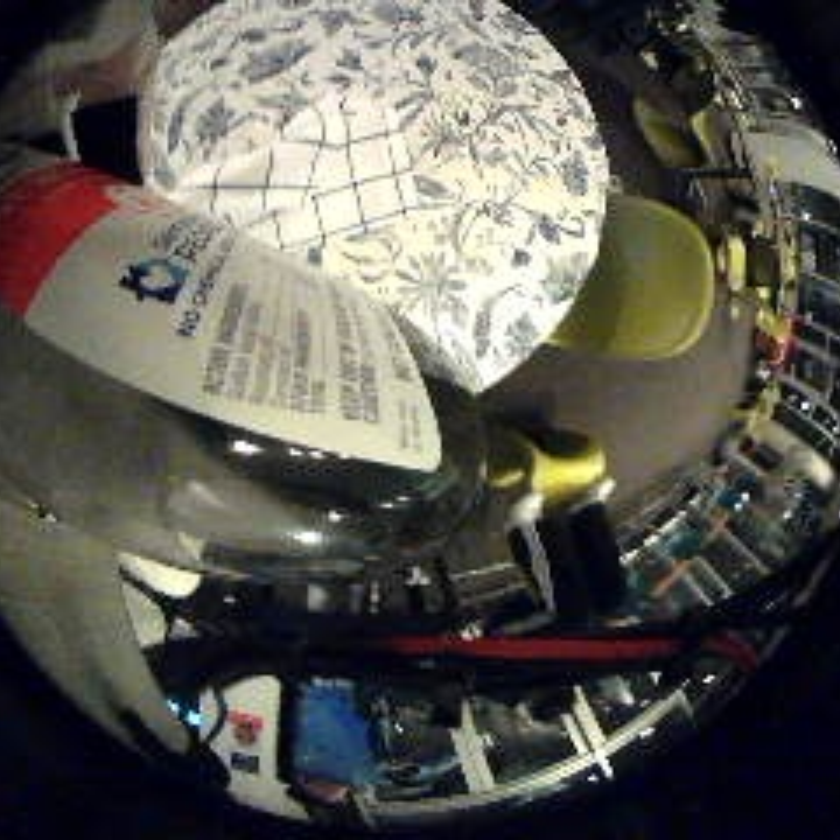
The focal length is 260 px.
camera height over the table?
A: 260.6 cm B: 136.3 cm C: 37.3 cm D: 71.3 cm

C

